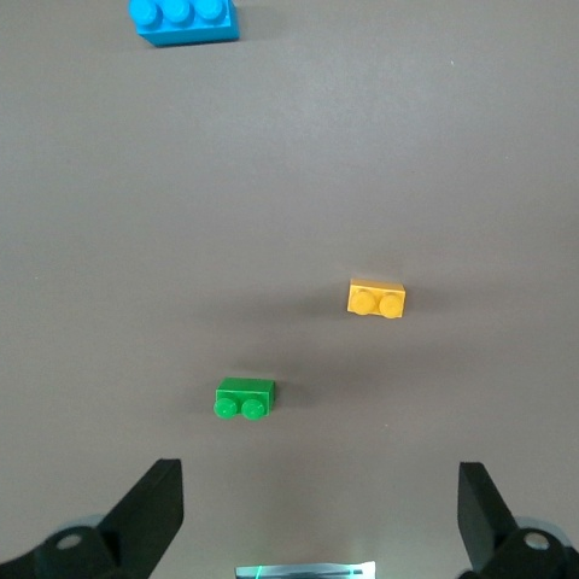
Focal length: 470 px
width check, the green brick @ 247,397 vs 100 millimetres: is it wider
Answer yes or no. No.
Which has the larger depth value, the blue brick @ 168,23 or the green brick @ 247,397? The green brick.
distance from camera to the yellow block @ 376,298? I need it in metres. 0.520 metres.
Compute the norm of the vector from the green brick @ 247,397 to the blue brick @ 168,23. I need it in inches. 15.9 inches.
